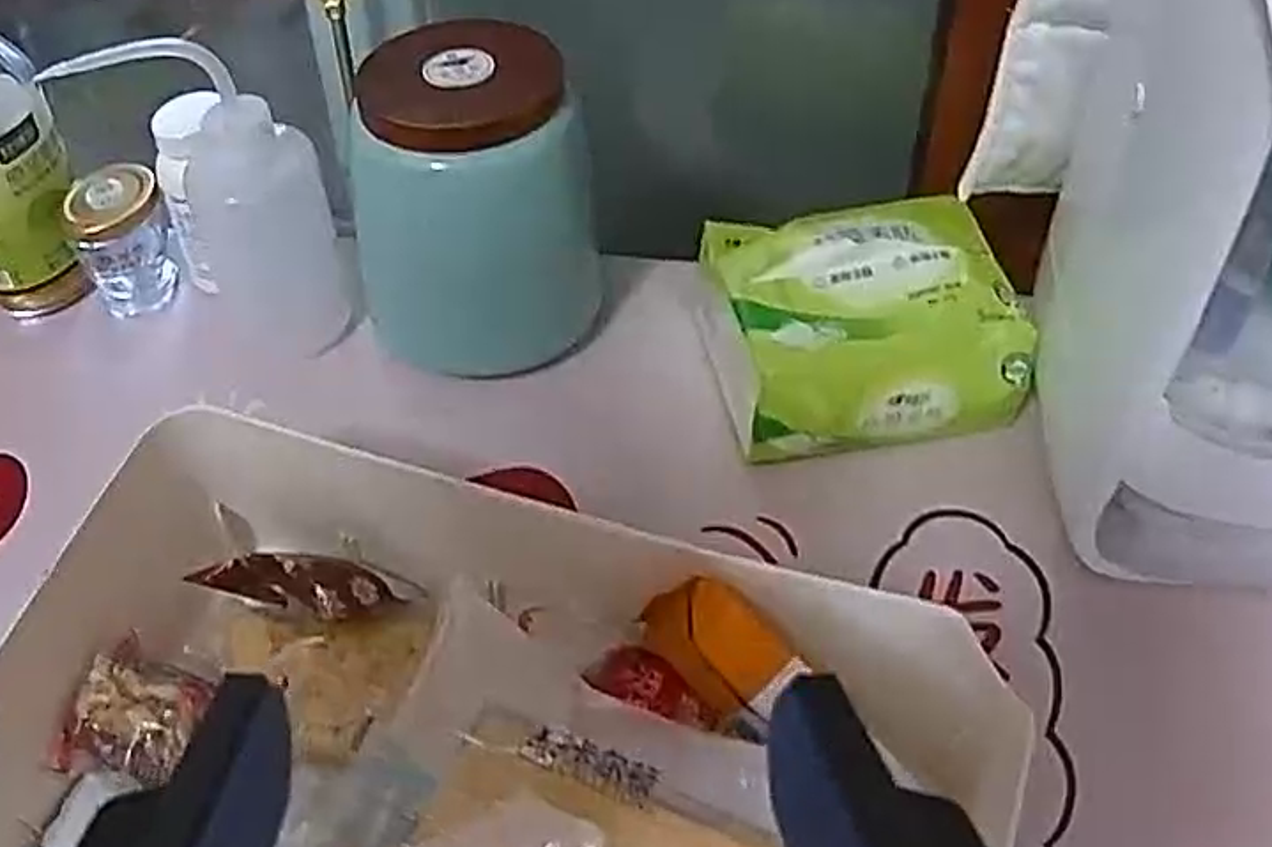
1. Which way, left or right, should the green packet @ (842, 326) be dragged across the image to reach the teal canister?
left
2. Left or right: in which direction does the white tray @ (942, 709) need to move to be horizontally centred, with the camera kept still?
left
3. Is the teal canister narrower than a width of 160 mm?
Yes
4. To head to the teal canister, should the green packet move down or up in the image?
up
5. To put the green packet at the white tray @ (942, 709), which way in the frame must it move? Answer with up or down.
down
